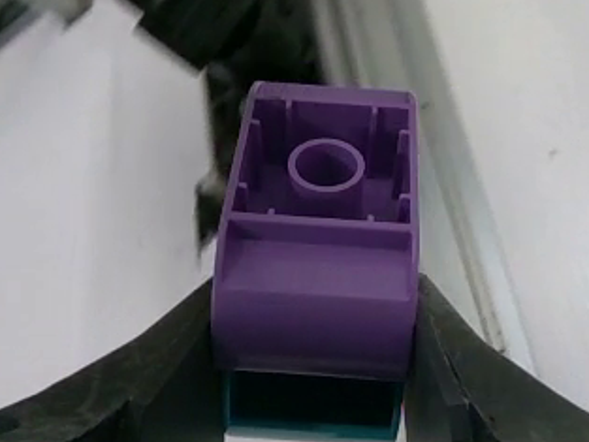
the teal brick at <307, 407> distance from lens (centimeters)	13.2
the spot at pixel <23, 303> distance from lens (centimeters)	65.8
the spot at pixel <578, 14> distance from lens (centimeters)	42.2
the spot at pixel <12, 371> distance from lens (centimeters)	63.2
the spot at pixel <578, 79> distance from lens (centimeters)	40.6
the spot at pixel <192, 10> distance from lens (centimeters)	45.0
